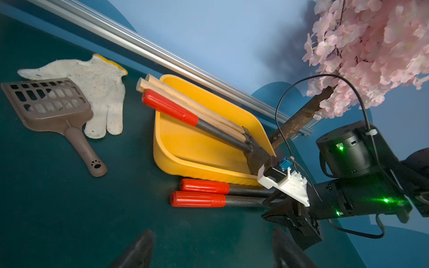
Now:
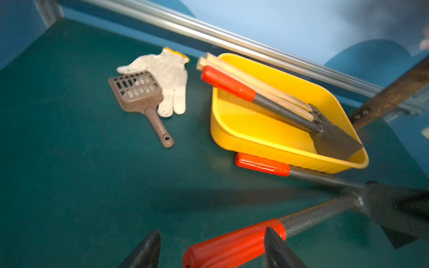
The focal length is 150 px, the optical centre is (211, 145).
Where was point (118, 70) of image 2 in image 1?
[21, 73]
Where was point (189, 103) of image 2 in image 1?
[127, 123]
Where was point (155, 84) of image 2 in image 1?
[81, 98]
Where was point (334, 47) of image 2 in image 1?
[258, 82]
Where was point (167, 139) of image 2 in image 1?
[97, 166]
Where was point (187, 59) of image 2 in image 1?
[125, 72]
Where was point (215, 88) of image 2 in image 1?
[158, 111]
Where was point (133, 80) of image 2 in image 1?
[46, 91]
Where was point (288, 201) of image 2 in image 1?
[228, 217]
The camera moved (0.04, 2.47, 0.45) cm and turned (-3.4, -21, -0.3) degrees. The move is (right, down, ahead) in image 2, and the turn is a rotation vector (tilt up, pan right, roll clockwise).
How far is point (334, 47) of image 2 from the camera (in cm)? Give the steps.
In image 1: (258, 82)
Lens distortion: small, but non-square pixels can throw off triangulation
Depth by eye ≈ 43.9 cm
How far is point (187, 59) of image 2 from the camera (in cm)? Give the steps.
In image 1: (125, 72)
Lens distortion: small, but non-square pixels can throw off triangulation
Depth by eye ≈ 40.1 cm
